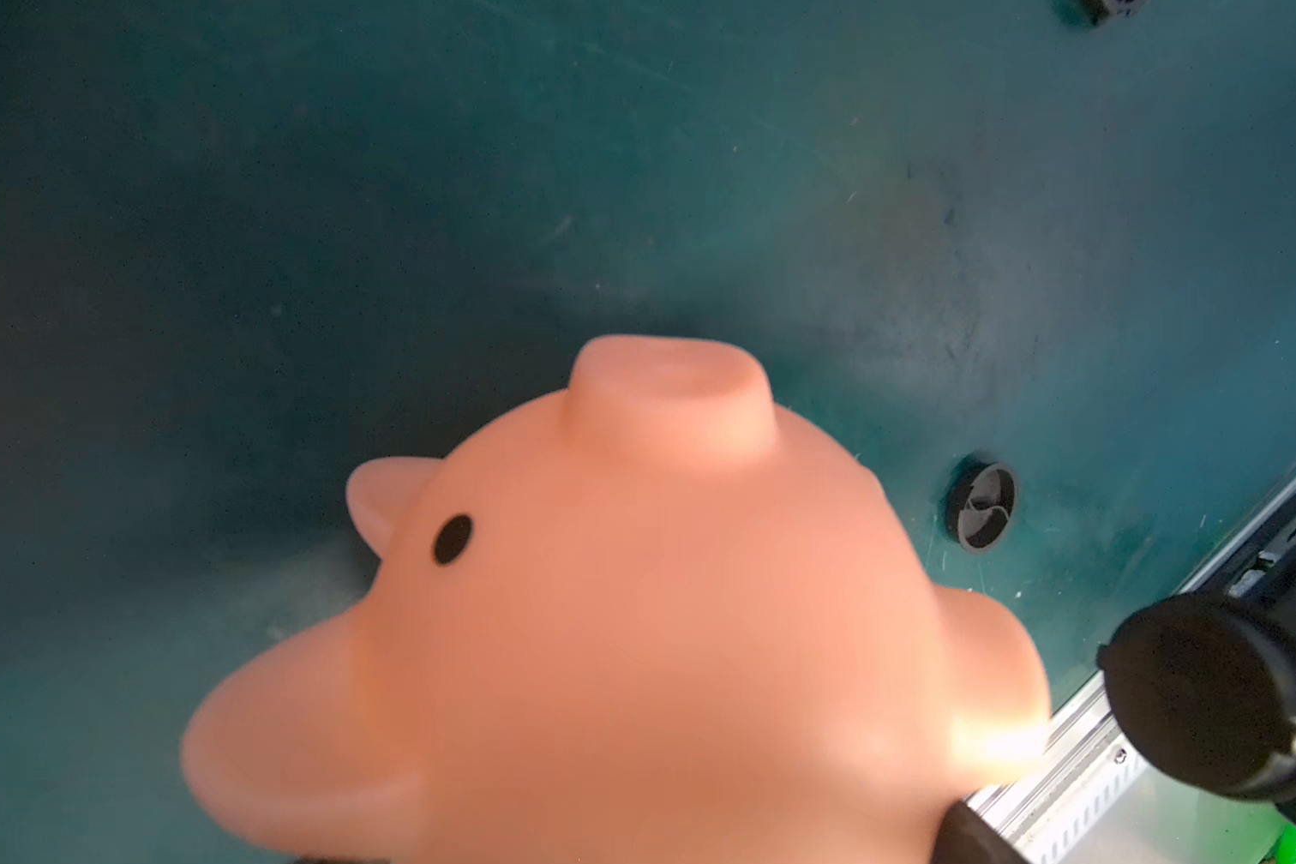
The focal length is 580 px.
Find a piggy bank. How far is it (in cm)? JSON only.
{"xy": [627, 600], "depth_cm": 7.2}
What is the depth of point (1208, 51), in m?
0.222
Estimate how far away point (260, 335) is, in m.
0.113
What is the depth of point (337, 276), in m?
0.116
